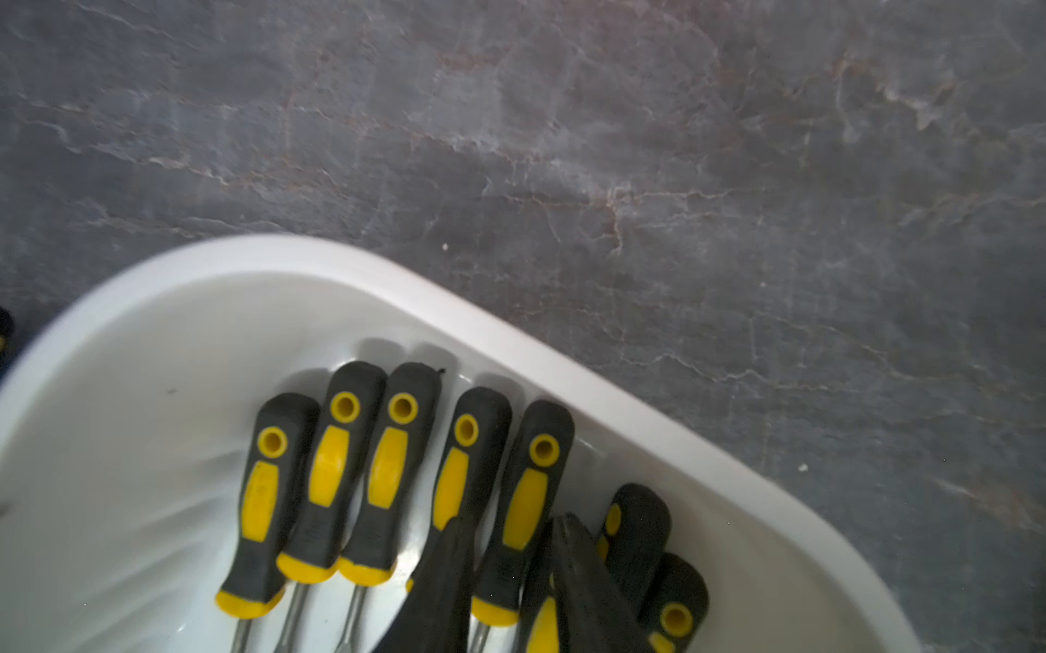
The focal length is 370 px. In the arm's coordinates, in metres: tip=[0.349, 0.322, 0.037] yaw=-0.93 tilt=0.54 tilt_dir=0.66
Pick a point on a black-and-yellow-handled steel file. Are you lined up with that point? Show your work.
Black-and-yellow-handled steel file: at (481, 420)
Going straight down, the gripper lands at: (515, 518)
Offset right in the picture ≈ -0.010 m
Offset up in the picture ≈ 0.026 m
Picture right, in the arm's axes = (cos(yaw), sin(yaw)) = (cos(-0.93), sin(-0.93)) = (0.598, -0.802)
Picture up, in the arm's axes = (-sin(yaw), cos(yaw)) = (0.802, 0.598)
Move = offset right · picture right + offset up · picture up = -0.010 · (0.598, -0.802) + 0.026 · (0.802, 0.598) = (0.015, 0.024) m
Target = tip + move = (0.349, 0.322) + (0.015, 0.024) = (0.364, 0.346) m
Length of the move = √(0.015² + 0.024²) = 0.028 m
Lined up (within 0.02 m)? 0.028 ≥ 0.02, so no
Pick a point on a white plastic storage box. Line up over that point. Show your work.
White plastic storage box: at (110, 409)
Going straight down, the gripper lands at: (515, 518)
Offset right in the picture ≈ -0.076 m
Offset up in the picture ≈ 0.033 m
Picture right, in the arm's axes = (cos(yaw), sin(yaw)) = (cos(-0.93), sin(-0.93)) = (0.598, -0.802)
Picture up, in the arm's axes = (-sin(yaw), cos(yaw)) = (0.802, 0.598)
Move = offset right · picture right + offset up · picture up = -0.076 · (0.598, -0.802) + 0.033 · (0.802, 0.598) = (-0.019, 0.081) m
Target = tip + move = (0.349, 0.322) + (-0.019, 0.081) = (0.330, 0.403) m
Length of the move = √((-0.019)² + 0.081²) = 0.083 m
Already lined up (within 0.02 m)? 0.083 ≥ 0.02, so no
